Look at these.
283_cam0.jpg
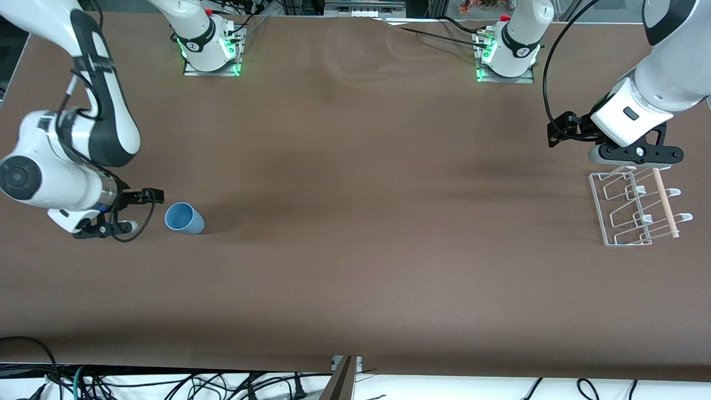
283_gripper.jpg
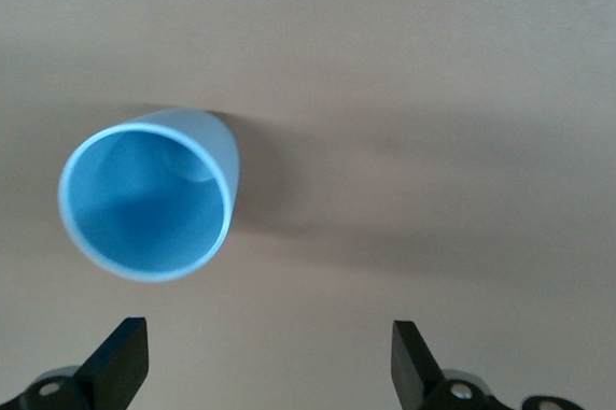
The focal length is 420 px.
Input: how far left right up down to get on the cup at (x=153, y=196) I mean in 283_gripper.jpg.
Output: Slide 3.3 in to the left and 1.4 in up.
